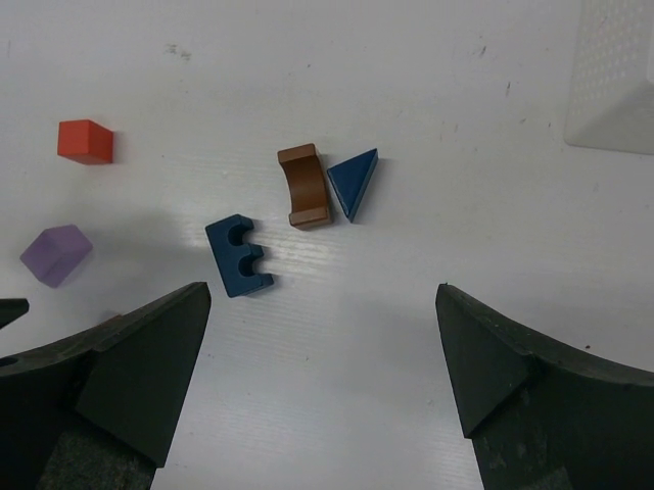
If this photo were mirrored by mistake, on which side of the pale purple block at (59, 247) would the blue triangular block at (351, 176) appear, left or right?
left
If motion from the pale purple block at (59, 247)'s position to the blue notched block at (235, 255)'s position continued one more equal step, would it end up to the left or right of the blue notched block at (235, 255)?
right
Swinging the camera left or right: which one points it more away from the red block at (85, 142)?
right
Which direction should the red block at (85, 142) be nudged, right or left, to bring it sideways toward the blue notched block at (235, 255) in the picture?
right
